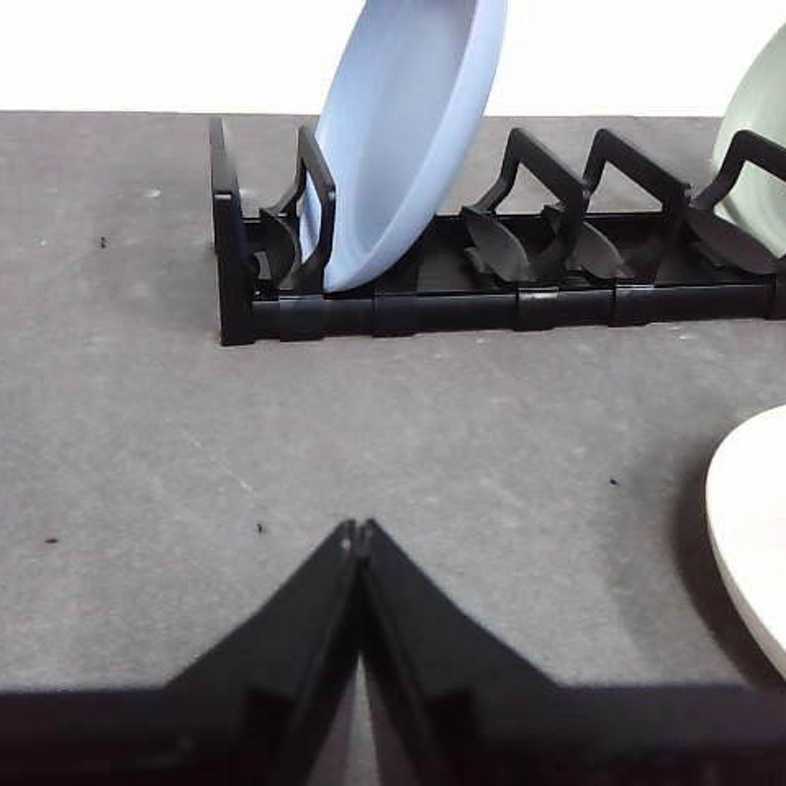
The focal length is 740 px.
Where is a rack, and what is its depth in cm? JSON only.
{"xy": [562, 266], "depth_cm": 40.2}
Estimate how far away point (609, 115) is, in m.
0.774
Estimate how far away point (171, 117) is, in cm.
66.4
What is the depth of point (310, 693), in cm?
8.2
